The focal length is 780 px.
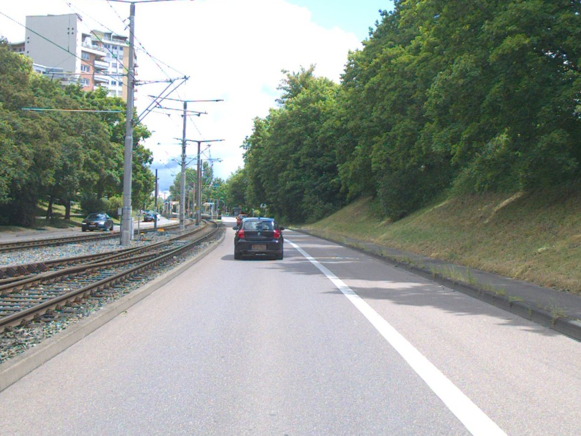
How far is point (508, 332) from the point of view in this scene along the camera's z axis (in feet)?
34.7

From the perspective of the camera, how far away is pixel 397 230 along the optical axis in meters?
38.6

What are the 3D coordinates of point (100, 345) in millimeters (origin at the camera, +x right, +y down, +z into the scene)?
(-2222, 1416, 9126)

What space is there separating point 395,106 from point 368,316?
115 feet

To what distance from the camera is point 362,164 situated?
5544 cm

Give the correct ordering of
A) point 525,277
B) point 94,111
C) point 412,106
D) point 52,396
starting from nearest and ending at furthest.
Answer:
point 52,396 → point 525,277 → point 412,106 → point 94,111

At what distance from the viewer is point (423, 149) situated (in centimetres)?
3813

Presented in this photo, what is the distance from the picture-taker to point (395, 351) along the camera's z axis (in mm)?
8787

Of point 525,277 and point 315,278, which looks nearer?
point 525,277

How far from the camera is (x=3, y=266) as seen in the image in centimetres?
2181

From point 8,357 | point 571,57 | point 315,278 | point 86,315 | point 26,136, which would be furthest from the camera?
point 26,136

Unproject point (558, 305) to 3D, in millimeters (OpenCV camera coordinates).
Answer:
(4120, 1277, 11950)

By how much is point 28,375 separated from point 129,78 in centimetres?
2972

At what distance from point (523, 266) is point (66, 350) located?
1226 centimetres

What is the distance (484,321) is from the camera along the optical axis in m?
11.6

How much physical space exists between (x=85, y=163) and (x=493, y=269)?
175ft

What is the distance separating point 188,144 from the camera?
67501 millimetres

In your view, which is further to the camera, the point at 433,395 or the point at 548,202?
the point at 548,202

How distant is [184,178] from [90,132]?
28.8 ft

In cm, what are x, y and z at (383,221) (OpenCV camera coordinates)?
(597, 22, 4986)

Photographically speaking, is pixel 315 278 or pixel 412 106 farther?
pixel 412 106

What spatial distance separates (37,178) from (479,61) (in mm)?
36088

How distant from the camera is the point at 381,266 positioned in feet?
79.6
